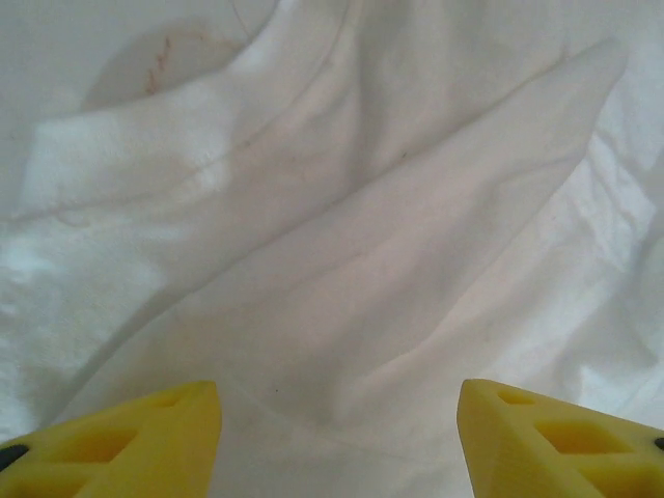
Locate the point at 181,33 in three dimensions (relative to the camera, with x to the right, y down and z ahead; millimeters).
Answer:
(-43, -61, 115)

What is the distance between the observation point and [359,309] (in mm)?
135

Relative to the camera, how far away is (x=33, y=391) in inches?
3.76

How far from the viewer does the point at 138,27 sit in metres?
0.110

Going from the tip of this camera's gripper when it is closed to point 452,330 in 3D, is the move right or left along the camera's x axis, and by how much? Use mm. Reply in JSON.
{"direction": "right", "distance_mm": 43}

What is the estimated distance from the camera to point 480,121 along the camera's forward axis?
168mm

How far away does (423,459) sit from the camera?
0.144 meters

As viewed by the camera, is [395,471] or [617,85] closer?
[395,471]

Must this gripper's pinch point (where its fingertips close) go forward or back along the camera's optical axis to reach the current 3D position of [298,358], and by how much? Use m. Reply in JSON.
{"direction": "forward", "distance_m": 0.031}

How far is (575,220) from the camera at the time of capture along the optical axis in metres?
0.192

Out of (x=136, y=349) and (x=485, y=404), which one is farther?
(x=136, y=349)

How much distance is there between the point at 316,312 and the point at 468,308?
0.063m

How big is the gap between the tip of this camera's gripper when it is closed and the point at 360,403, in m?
0.044

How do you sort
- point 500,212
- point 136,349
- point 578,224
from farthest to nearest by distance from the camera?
point 578,224 → point 500,212 → point 136,349

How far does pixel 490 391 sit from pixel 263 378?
65 millimetres

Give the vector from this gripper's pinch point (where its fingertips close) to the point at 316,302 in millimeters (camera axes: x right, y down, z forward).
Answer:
(-6, -18, 35)

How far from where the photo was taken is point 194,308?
112mm

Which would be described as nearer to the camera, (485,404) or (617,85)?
(485,404)

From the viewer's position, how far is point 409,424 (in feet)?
0.467

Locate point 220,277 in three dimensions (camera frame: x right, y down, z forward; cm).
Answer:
(-3.2, 0.8, 11.6)

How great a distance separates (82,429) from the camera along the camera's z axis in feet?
0.230

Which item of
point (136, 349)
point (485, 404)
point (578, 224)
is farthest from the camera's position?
point (578, 224)

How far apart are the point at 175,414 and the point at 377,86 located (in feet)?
0.398

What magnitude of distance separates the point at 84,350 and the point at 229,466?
51 millimetres

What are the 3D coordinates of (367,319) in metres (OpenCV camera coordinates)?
(0.012, 0.024, 0.136)
